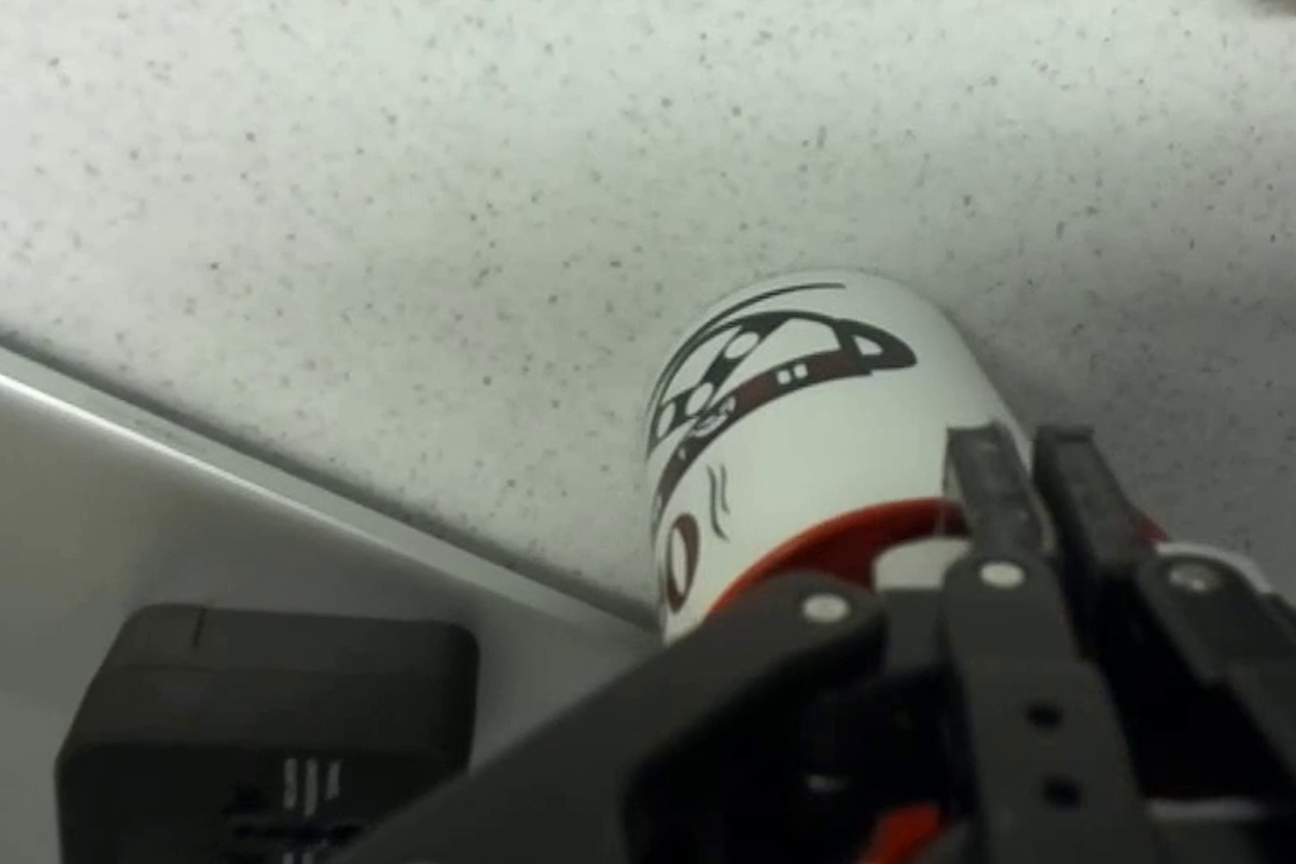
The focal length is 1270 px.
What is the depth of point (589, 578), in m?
0.307
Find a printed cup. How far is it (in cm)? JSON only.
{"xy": [815, 444], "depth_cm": 20.2}
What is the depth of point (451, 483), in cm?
29.0
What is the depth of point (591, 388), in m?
0.285
